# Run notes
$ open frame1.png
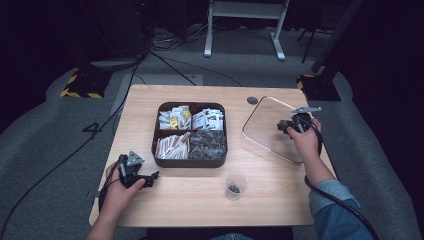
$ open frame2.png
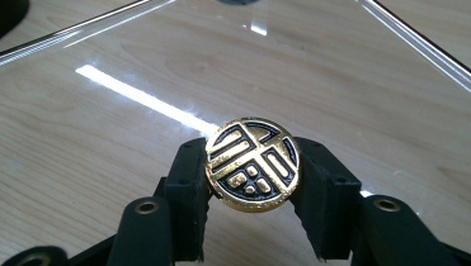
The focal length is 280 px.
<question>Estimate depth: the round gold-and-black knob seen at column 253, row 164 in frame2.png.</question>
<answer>about 89 millimetres</answer>
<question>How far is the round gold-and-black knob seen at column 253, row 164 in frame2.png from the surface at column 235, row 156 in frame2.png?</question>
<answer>about 6 millimetres</answer>
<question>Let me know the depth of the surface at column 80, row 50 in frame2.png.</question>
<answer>about 200 millimetres</answer>
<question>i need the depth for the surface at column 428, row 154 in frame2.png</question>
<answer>about 162 millimetres</answer>
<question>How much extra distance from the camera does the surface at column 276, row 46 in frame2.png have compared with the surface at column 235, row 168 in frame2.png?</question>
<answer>about 116 millimetres</answer>
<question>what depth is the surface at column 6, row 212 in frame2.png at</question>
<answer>about 139 millimetres</answer>
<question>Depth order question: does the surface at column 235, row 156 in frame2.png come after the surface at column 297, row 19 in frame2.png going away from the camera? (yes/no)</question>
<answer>no</answer>
